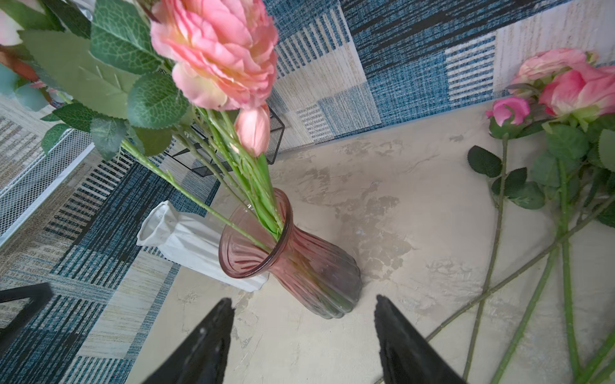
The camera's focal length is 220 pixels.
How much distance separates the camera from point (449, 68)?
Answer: ~15.8 in.
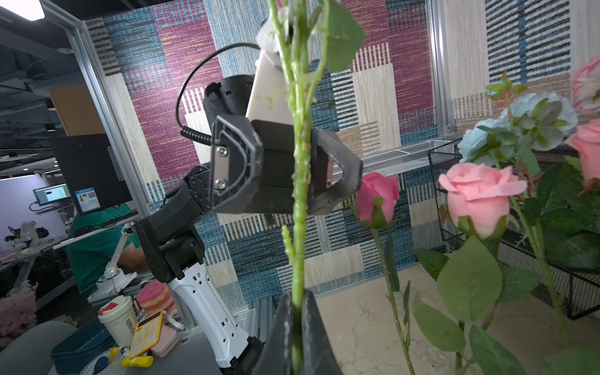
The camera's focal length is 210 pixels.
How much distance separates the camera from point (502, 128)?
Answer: ~11.4 in.
